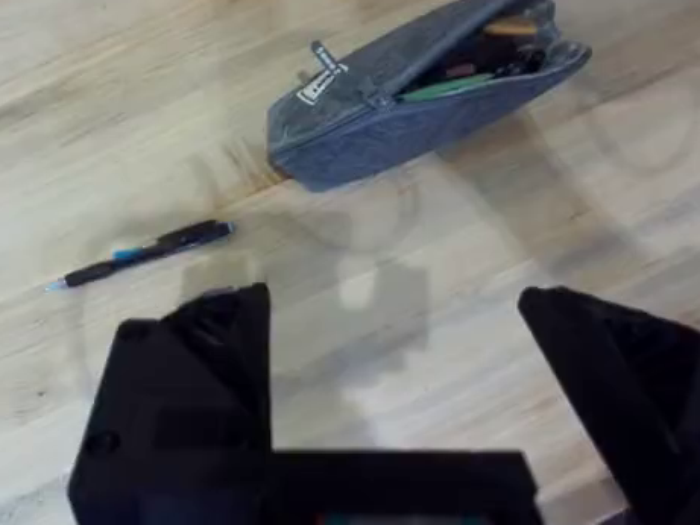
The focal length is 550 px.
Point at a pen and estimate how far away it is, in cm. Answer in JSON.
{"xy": [207, 231], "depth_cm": 42.1}
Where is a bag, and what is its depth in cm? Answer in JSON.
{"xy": [480, 55], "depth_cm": 41.4}
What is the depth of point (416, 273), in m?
0.442
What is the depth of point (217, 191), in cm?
43.0
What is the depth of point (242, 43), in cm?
43.2
